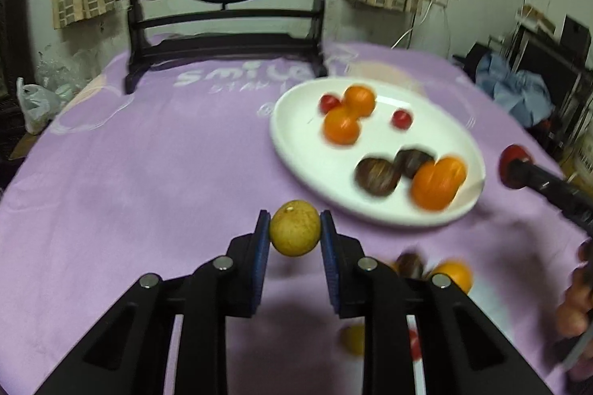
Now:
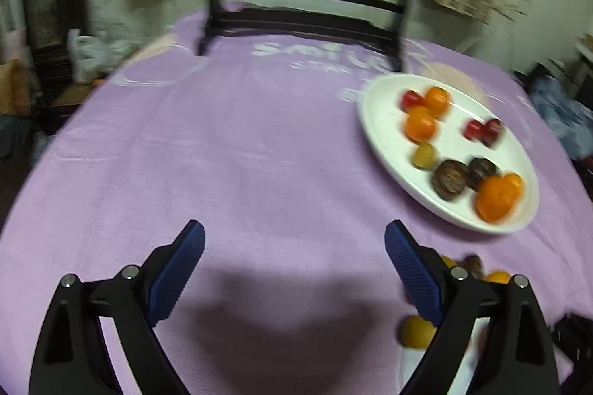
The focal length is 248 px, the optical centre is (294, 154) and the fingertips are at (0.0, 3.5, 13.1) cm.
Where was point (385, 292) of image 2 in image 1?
[316, 305]
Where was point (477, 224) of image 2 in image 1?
[413, 216]
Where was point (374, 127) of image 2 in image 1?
[286, 138]
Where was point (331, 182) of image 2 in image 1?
[248, 199]
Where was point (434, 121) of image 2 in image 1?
[358, 120]
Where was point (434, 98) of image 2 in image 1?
[353, 97]
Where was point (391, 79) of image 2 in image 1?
[306, 86]
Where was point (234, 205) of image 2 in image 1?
[158, 235]
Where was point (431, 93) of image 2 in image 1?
[349, 93]
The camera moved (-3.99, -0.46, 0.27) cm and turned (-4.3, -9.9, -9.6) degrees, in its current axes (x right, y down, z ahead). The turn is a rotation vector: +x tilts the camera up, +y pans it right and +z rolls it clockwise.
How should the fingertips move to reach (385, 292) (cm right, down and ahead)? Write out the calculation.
In image 1: (316, 305)
Lens distortion: too large to triangulate
Depth by eye ~ 15.1 cm
Right of the camera ~ 6.7 cm
Down from the camera ~ 10.0 cm
From the fingertips = (right, down, depth) - fingertips = (6.7, 10.0, 15.1) - (0.0, 3.5, 13.1) = (6.7, 6.5, 2.0) cm
Between the fingers? no
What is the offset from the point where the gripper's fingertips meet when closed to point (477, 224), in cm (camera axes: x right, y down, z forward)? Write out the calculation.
In image 1: (413, 216)
Lens distortion: too large to triangulate
Depth by eye ~ 15.2 cm
Right of the camera ~ 14.6 cm
Down from the camera ~ 5.6 cm
From the fingertips = (right, down, depth) - fingertips = (14.6, 5.6, 15.2) - (0.0, 3.5, 13.1) = (14.6, 2.1, 2.1) cm
Between the fingers? no
